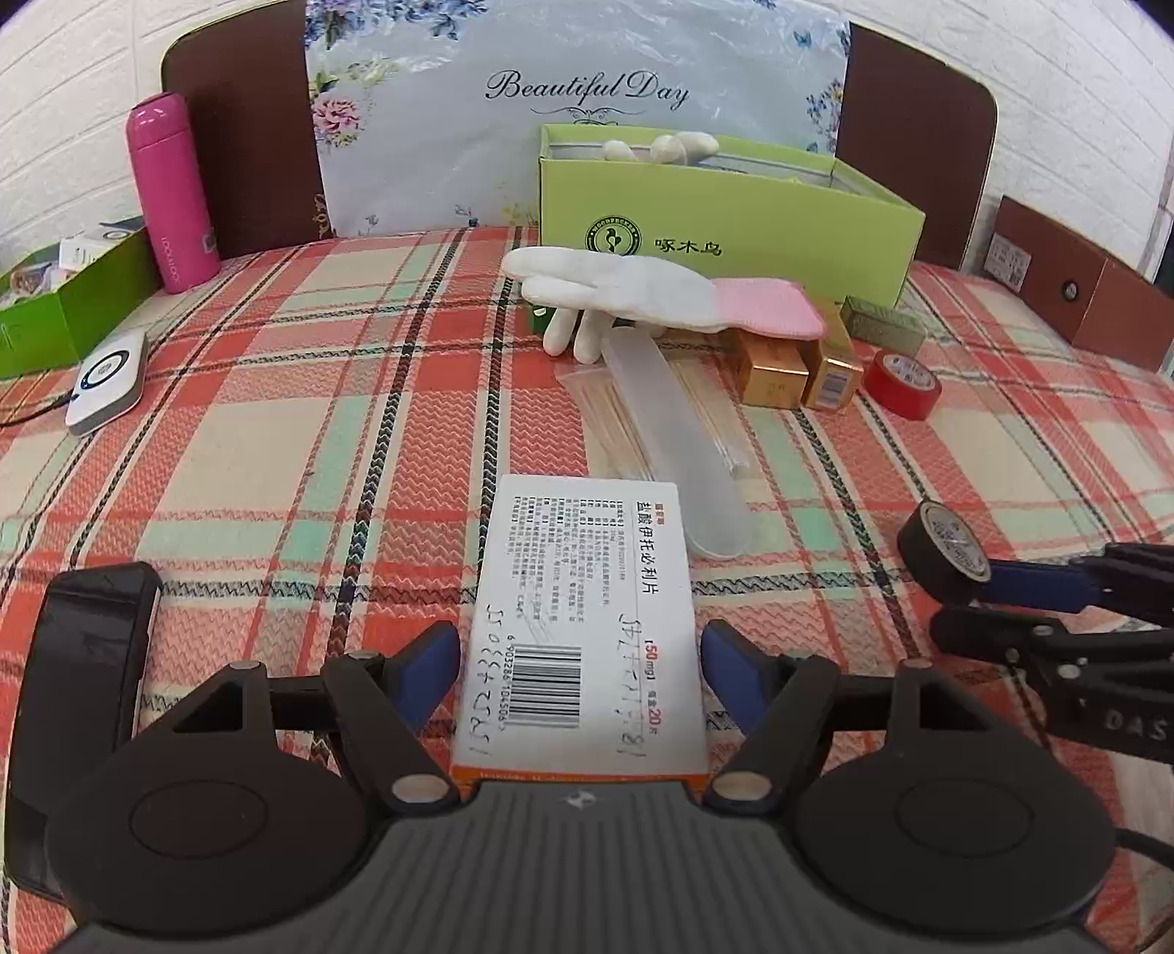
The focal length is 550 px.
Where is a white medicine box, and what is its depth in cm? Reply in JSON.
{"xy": [580, 610], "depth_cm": 14.4}
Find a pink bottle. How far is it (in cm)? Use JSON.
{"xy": [173, 191], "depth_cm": 32.6}
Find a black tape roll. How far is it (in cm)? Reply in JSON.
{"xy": [947, 551], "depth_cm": 17.7}
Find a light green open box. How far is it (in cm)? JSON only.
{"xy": [727, 221], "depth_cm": 31.7}
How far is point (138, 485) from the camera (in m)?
0.21
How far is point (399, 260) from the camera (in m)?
0.38
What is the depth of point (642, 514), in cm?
16.7
